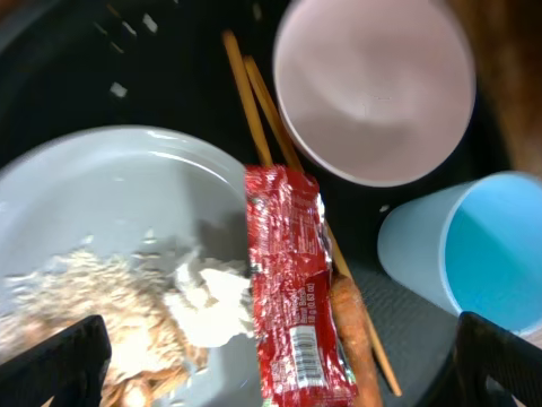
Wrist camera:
Where along the depth axis is the pale plate seen at (92, 193), counting from the camera? [metres]
0.212
Tell me the distance between the camera and the carrot stick seen at (358, 338). [metres]
0.218
Identify whichever of the red snack wrapper seen at (293, 282) and the surface at (431, 374) lies farther from the camera.
surface at (431, 374)
From the camera, how far is the white paper scrap seen at (209, 308)? [metres]
0.209
How much distance separates the camera from the surface at (412, 346)? [metres]
0.251
